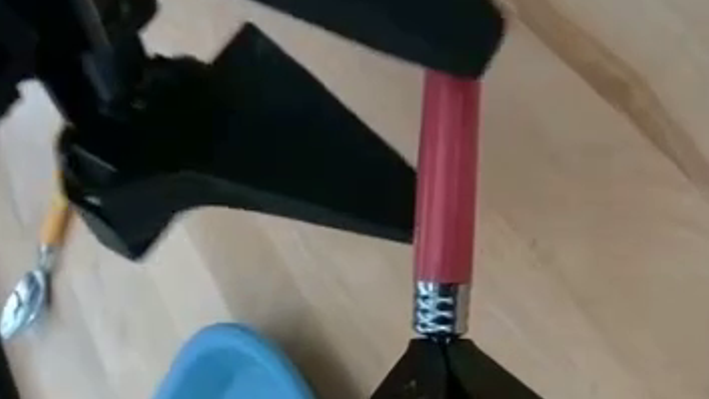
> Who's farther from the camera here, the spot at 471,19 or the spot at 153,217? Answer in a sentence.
Comparing the spot at 153,217 and the spot at 471,19, the more distant object is the spot at 153,217.
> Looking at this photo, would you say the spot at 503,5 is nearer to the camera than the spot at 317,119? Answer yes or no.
No
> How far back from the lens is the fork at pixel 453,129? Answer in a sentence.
The distance between the lens and the fork at pixel 453,129 is 0.105m.
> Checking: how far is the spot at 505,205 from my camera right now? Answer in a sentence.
The spot at 505,205 lies at roughly 0.203m from the camera.
